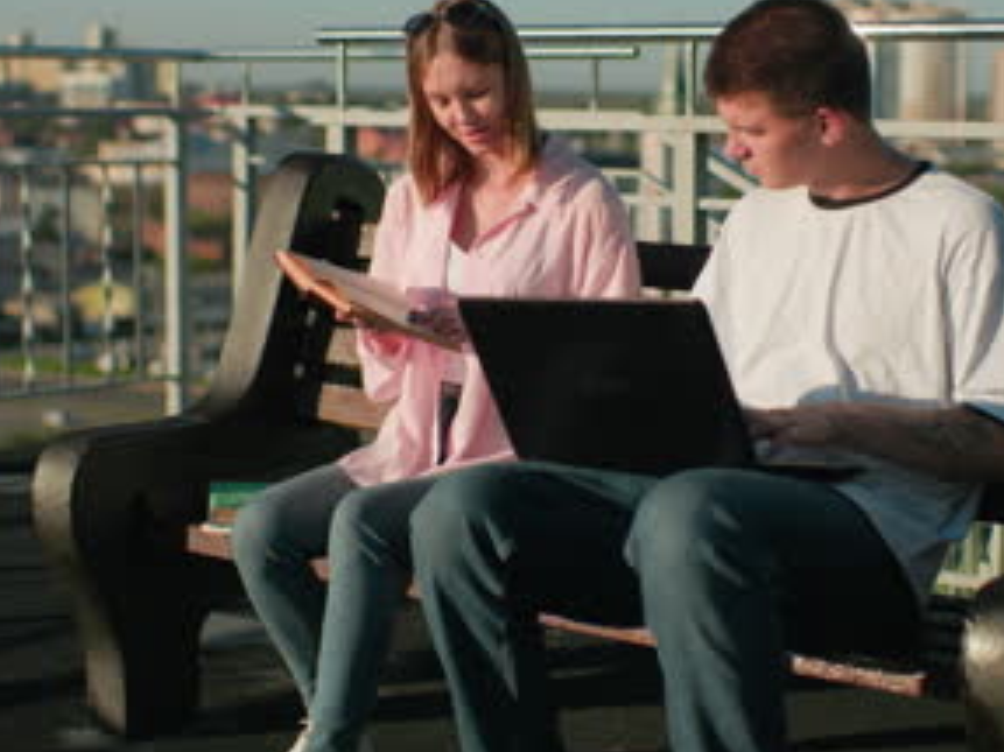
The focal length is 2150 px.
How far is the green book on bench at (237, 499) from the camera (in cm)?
361.7
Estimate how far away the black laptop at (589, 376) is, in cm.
275.8
